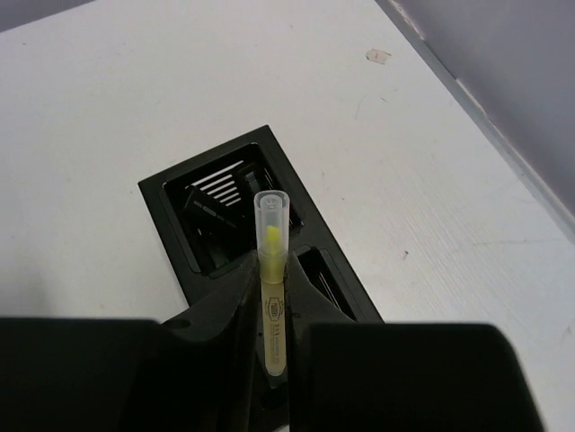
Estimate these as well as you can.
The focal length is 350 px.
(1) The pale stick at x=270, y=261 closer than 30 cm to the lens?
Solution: yes
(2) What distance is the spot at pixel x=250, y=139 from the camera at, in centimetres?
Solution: The depth is 27 cm.
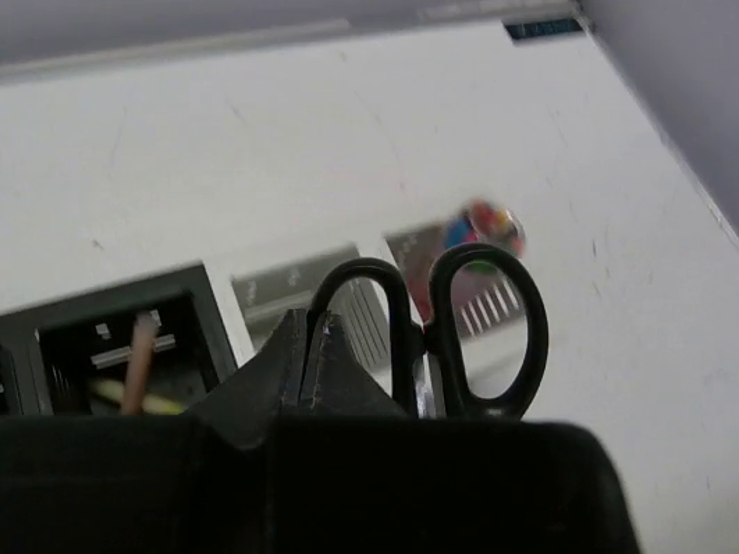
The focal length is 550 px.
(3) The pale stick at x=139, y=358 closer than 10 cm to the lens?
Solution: no
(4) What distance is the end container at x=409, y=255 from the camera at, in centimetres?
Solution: The depth is 33 cm.
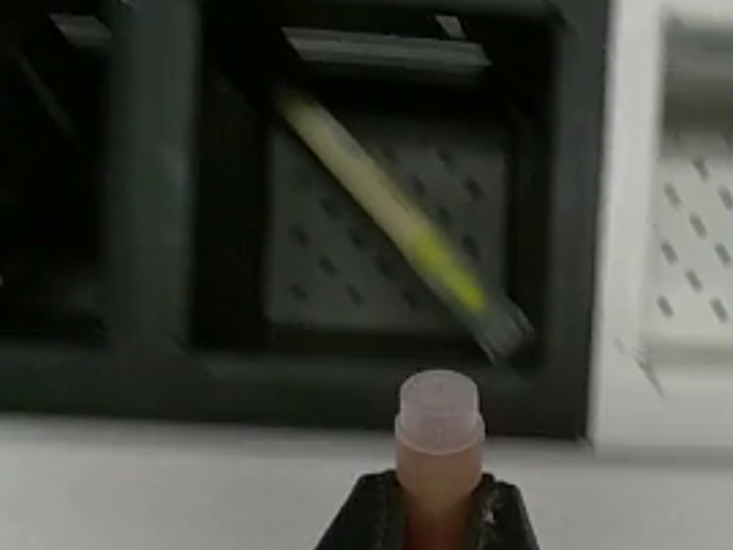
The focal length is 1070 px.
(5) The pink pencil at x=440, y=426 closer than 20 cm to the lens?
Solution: yes
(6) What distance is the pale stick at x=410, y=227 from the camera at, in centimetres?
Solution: The depth is 29 cm.
